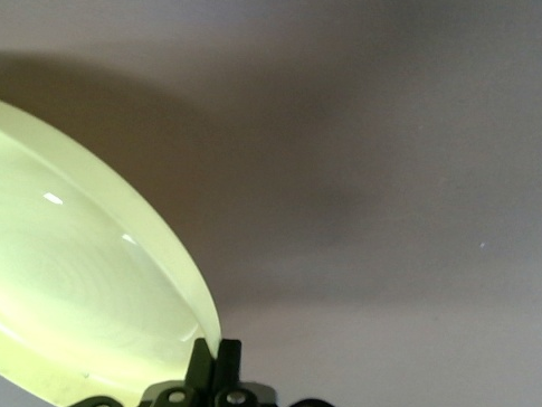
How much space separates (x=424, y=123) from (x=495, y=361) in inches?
6.78

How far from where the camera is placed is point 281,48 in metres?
0.152

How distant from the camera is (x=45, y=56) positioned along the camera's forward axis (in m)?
0.155

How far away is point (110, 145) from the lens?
0.585ft

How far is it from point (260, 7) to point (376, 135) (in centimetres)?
6.5

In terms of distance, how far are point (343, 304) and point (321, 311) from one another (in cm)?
1.3

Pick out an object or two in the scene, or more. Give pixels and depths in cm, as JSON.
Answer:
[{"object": "yellow plate", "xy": [35, 262], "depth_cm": 17.0}]

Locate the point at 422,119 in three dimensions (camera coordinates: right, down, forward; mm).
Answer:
(57, -32, 167)

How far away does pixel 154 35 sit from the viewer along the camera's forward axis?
0.492ft

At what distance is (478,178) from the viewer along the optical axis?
0.182 meters

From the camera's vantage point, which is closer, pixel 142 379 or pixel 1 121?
pixel 1 121

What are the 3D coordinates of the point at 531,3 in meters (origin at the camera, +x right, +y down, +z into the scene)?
(0.082, -0.063, 0.141)

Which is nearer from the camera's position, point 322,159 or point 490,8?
point 490,8

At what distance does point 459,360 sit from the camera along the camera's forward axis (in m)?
0.262

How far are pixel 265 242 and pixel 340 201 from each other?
0.042m

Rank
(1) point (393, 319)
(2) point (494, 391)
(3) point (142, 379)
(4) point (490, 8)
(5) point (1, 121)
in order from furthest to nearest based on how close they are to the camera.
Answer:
(2) point (494, 391), (1) point (393, 319), (3) point (142, 379), (4) point (490, 8), (5) point (1, 121)

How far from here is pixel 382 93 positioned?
0.161m

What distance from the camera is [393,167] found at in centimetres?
18.0
